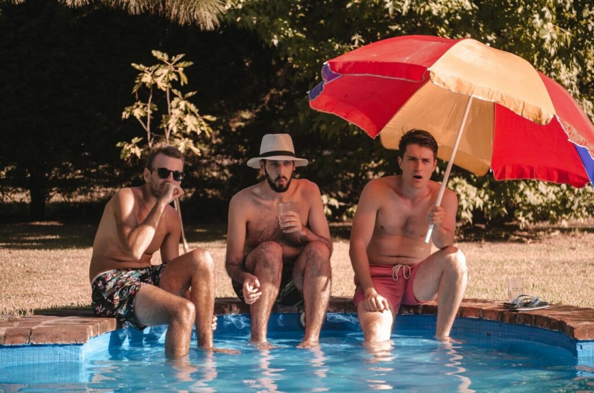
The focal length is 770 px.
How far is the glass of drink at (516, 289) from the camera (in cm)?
574.2
